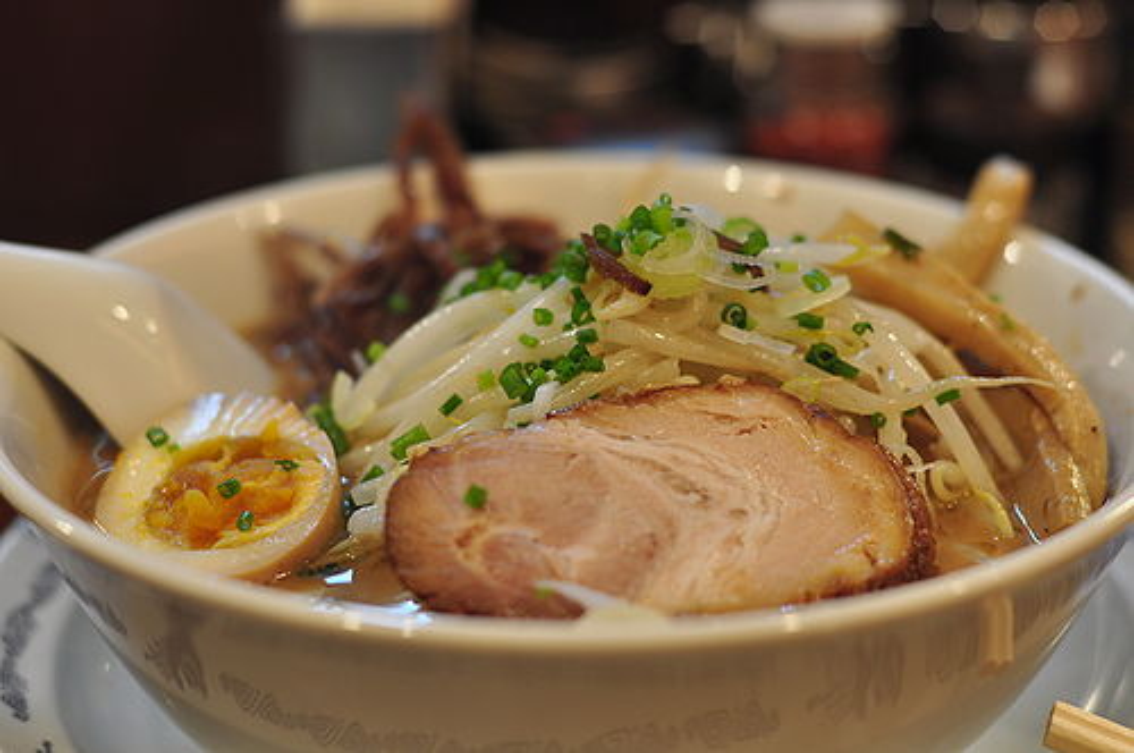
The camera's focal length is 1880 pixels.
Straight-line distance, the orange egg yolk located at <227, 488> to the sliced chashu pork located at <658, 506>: 90 mm.
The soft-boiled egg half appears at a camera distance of 368 mm.
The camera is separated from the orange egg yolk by 368 mm.
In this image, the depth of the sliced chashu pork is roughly 333 mm.
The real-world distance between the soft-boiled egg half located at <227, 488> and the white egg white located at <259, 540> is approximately 15 mm.
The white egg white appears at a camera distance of 360 mm.
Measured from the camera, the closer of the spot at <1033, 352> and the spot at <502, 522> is the spot at <502, 522>.
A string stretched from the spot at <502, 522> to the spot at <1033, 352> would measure 139 mm.
